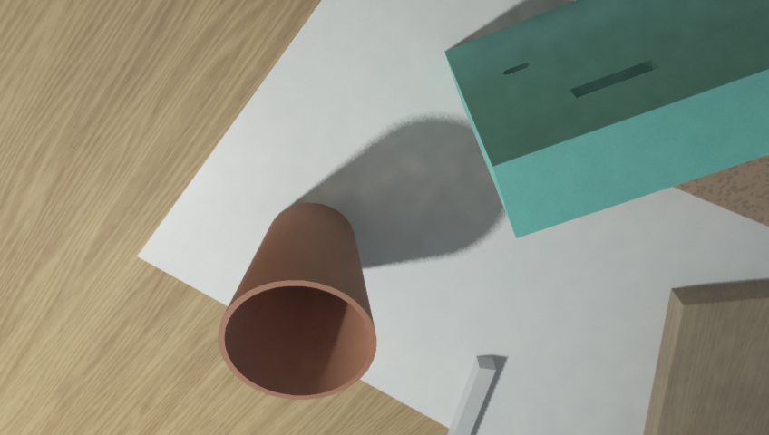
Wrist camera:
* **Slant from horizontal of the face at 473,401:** 0 degrees
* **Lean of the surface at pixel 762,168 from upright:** 90 degrees
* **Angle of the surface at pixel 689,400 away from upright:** 90 degrees
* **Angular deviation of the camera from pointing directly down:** 31 degrees
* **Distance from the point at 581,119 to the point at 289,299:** 0.21m
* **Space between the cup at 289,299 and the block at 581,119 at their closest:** 0.08m
